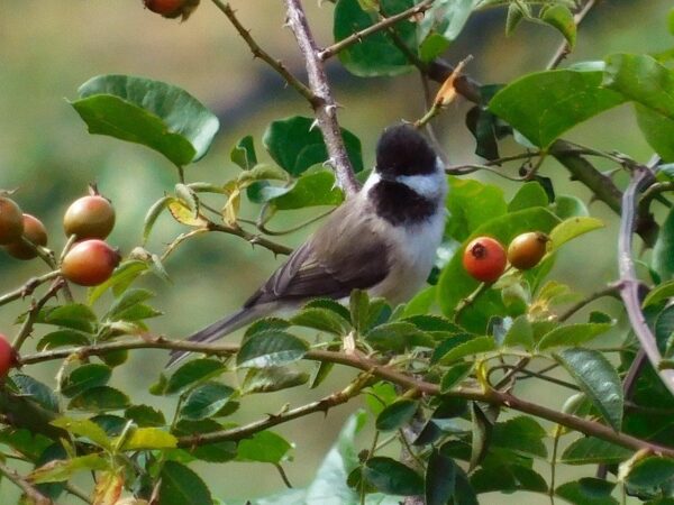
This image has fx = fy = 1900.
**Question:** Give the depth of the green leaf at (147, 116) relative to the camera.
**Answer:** 52.4 centimetres

